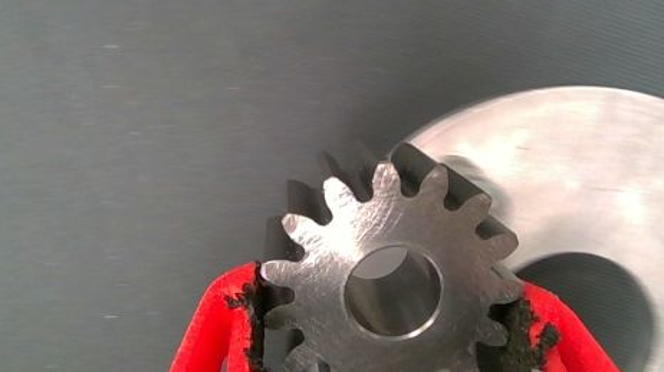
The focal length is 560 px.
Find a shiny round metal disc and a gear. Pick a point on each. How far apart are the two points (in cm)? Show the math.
Shiny round metal disc: pixel (624, 177), depth ≈ 14.0 cm
Gear: pixel (407, 204), depth ≈ 8.2 cm
Gap in the image plane ≈ 6.3 cm
Depth gap = 14.0 - 8.2 = 5.8 cm
Distance = √(gap in the image plane² + depth gap²) = √(6.3² + 5.8²) = 8.6 cm
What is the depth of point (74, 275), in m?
0.150
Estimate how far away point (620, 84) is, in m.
0.144
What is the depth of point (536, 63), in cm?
14.3
